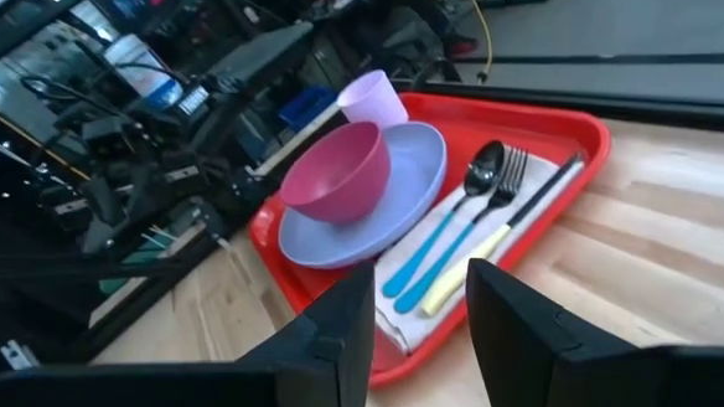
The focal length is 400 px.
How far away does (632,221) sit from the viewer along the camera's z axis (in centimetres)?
31.3

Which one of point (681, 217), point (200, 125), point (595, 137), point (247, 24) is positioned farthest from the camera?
point (247, 24)

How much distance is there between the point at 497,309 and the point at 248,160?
1.025 metres

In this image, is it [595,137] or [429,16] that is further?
[429,16]

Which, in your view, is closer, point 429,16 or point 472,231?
point 472,231

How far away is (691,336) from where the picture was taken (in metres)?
0.237

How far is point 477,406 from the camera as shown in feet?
0.923

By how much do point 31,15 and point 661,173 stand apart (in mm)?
3743

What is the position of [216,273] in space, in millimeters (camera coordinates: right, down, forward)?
(-233, 113, 654)

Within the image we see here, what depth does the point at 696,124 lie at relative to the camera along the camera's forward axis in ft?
1.109

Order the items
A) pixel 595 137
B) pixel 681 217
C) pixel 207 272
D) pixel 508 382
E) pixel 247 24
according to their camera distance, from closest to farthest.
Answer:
pixel 508 382 → pixel 681 217 → pixel 595 137 → pixel 207 272 → pixel 247 24

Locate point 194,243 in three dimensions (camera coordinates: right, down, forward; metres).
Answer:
(-0.301, 0.073, 0.736)

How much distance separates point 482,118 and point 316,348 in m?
0.515

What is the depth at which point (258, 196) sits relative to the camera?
0.730 meters

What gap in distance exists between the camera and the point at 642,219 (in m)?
0.309

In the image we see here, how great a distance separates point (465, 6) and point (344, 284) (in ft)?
12.941

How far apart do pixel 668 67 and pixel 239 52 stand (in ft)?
6.013

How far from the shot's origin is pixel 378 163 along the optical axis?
45.9cm

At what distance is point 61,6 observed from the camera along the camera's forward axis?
2873 mm

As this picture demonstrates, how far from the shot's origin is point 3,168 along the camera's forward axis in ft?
9.654

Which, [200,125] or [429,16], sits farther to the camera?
[429,16]

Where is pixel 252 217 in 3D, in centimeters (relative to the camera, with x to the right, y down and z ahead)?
(-19.4, 2.5, 72.4)

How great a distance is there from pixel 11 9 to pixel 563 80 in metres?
3.533
